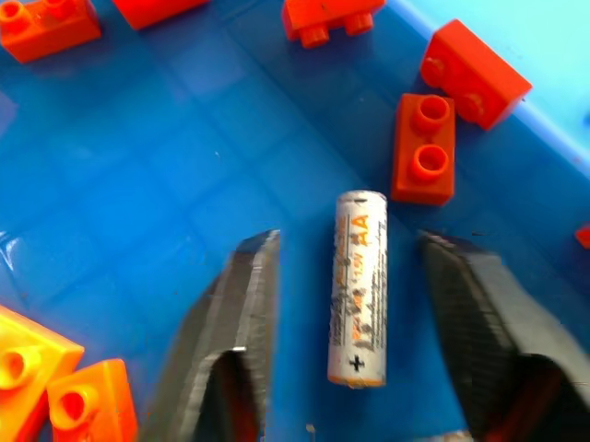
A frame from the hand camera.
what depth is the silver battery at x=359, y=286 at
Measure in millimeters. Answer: 94 mm.
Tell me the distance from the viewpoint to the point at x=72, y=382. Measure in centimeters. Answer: 9.3 cm.
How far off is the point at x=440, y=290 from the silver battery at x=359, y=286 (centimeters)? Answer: 1.9 cm.
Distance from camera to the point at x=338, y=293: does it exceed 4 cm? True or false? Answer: True.
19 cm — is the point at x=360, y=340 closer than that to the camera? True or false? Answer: True.
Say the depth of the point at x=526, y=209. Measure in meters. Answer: 0.111 m.
